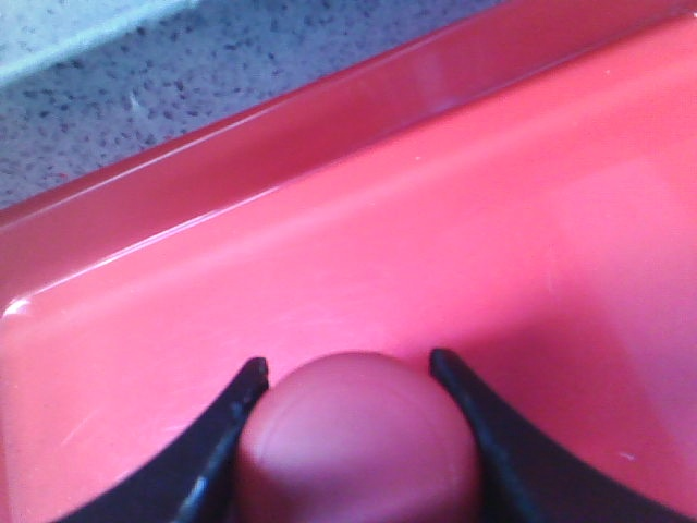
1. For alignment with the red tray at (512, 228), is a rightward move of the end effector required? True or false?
true
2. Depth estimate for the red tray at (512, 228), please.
17.7 cm
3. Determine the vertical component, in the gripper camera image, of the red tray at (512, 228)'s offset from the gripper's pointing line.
up 1.5 cm
